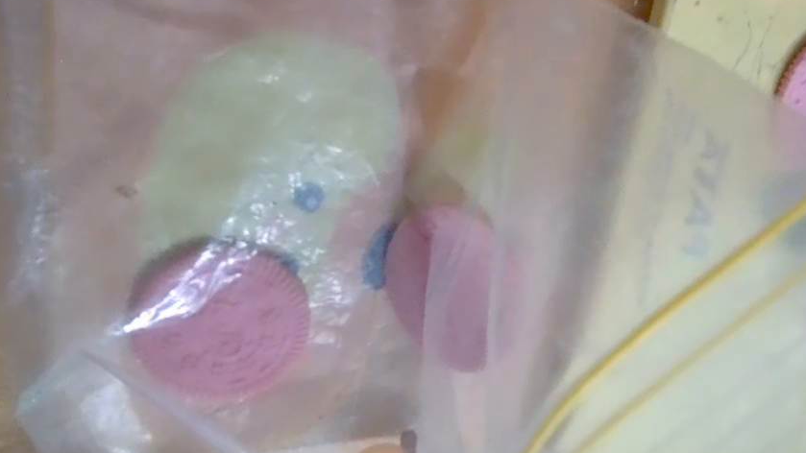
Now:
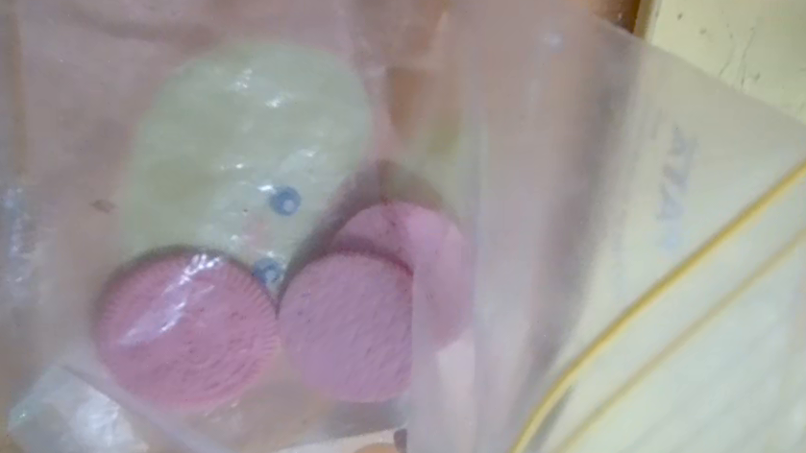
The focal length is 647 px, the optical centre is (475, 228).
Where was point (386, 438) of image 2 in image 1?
[394, 438]
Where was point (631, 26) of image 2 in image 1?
[648, 15]
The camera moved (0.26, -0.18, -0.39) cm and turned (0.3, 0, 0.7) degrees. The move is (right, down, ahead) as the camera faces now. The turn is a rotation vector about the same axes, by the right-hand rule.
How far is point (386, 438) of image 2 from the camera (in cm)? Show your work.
Match in image 1: (394, 438)
Lens distortion: small, but non-square pixels can throw off triangulation
Depth by eye ~ 20.2 cm
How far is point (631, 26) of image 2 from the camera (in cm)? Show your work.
Match in image 1: (648, 15)
Lens distortion: small, but non-square pixels can throw off triangulation
Depth by eye ~ 18.2 cm
